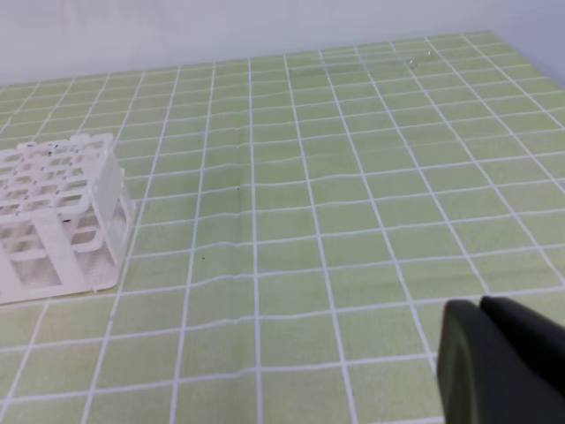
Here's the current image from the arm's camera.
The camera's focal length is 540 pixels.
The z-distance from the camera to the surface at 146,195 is 46 cm.
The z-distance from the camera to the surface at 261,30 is 72 cm.
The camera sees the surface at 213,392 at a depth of 29 cm.
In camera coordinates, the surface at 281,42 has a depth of 73 cm.
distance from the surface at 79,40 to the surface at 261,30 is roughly 24 cm
